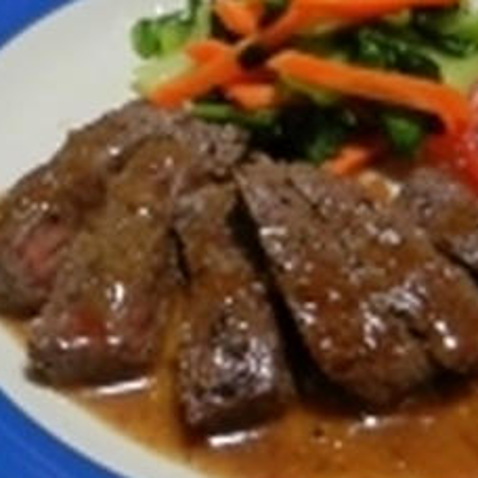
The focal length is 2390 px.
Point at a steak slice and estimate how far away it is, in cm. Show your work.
Position in the image: (367, 284)
Edge pixels: (242, 168), (470, 374)
Apparent span = √((470 − 242)² + (374 − 168)²) = 307 px
Physical span ≈ 7.4 cm
Distance = focal length × physical span / apparent span = 2390 × 7.4 / 307 = 57.6 cm
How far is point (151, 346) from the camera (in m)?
0.574
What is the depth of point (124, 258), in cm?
58.3
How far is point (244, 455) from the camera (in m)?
0.551
